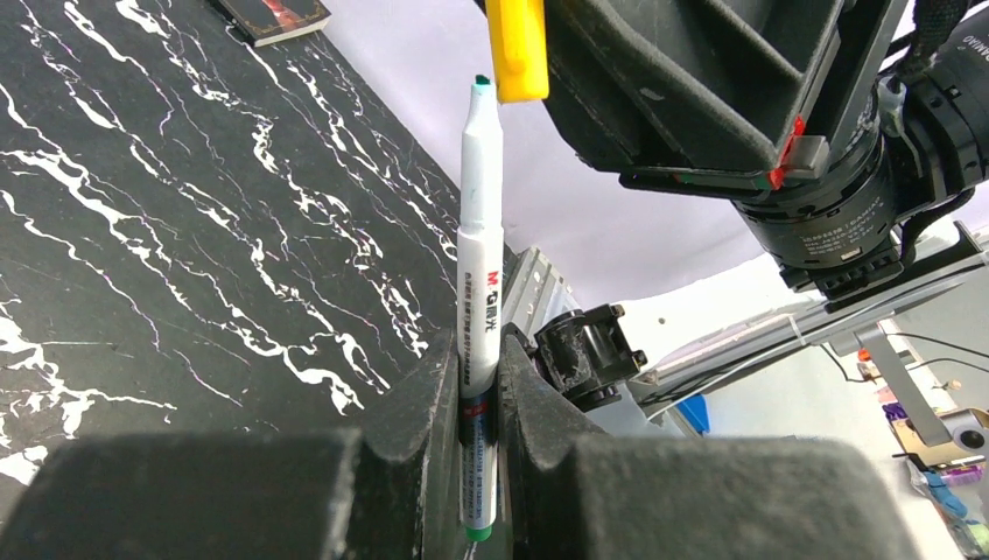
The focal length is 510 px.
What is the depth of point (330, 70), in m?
0.59
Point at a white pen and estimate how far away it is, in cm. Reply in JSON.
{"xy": [478, 232], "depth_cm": 10.5}
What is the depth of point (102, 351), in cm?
27.7
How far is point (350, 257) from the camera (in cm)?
46.2
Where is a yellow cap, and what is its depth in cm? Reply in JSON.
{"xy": [506, 23], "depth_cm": 9.6}
